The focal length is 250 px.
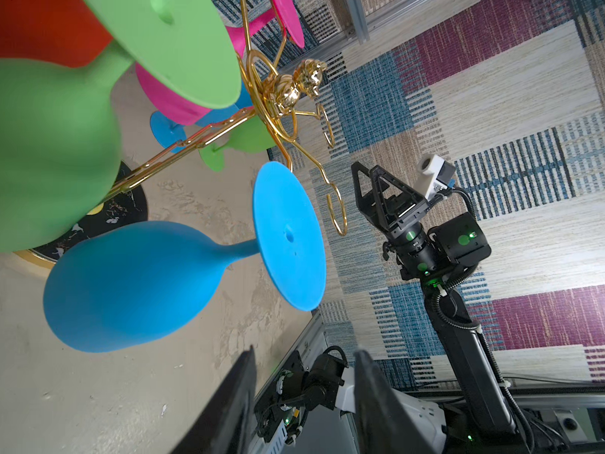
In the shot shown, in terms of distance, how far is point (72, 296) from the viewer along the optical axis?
15.8 cm

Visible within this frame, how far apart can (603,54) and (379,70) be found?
0.473 metres

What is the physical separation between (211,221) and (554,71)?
0.831 metres

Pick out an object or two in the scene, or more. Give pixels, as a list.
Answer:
- hanging blue glass (133,286)

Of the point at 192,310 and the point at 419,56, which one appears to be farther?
the point at 419,56

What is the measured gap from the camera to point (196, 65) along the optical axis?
0.323 ft

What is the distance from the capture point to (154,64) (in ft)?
0.258

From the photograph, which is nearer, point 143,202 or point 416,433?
point 416,433

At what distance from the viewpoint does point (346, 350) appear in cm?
86.9

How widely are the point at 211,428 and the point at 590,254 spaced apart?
0.865m

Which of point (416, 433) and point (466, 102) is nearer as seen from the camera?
point (416, 433)

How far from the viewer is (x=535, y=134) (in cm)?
59.3

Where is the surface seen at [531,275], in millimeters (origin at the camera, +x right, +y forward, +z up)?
(574, 635, -113)

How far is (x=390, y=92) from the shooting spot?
71.1 cm

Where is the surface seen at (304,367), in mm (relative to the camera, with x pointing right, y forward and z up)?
(5, 700, -355)

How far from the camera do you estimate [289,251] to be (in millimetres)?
134

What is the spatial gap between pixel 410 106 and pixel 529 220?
1.317 feet

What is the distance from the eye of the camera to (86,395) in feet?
0.943
